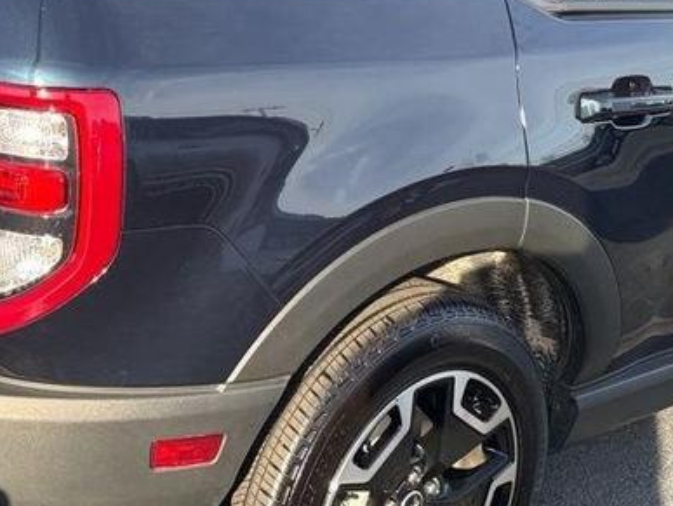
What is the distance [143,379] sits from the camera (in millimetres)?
2003

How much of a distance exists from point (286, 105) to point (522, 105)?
0.60m

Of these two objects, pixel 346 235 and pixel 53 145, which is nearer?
pixel 53 145

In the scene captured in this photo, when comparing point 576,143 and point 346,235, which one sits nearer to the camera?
point 346,235

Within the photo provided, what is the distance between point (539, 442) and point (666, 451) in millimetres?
1280

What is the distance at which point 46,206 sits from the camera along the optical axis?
1843 millimetres

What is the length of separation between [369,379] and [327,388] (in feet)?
0.32

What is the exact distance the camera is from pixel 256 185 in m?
2.00

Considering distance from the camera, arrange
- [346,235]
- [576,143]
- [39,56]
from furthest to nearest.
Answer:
[576,143] → [346,235] → [39,56]

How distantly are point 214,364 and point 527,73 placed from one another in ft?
2.91

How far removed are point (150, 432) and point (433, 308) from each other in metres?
0.65

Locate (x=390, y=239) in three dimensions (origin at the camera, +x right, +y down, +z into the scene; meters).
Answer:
(0.10, -0.03, 2.21)

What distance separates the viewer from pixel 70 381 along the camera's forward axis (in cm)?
197

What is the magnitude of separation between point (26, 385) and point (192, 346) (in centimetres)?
29

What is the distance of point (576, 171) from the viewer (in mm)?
2535

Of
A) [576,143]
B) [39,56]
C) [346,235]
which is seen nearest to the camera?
[39,56]

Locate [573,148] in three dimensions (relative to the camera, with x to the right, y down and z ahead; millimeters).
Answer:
(483, -217, 2517)

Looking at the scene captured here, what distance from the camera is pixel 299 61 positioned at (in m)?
2.04

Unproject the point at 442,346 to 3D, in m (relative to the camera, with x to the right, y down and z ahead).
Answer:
(0.20, 0.18, 2.38)

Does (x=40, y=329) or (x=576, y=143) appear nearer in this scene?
(x=40, y=329)

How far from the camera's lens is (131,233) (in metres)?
1.88

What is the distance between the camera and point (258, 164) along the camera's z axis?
6.55ft

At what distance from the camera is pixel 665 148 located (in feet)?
8.98
